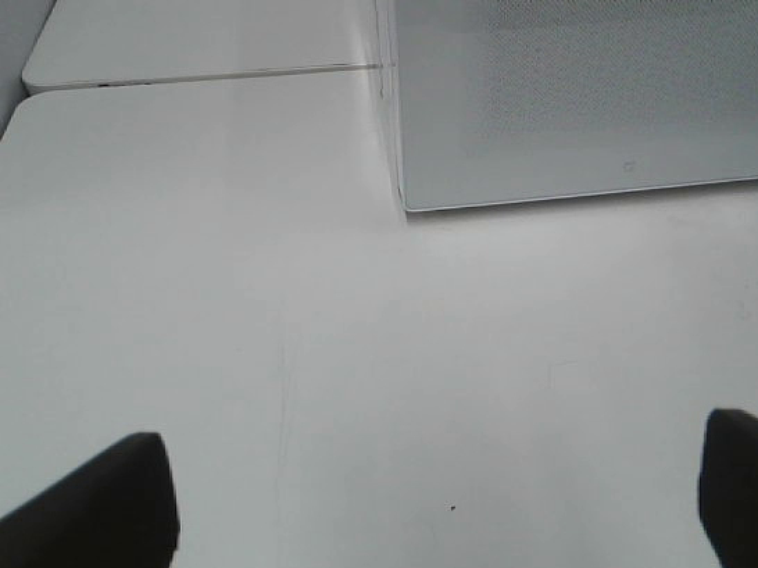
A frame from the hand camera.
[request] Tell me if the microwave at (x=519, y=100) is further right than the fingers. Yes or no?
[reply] Yes.
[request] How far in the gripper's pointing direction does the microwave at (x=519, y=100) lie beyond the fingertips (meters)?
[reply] Approximately 0.382 m.
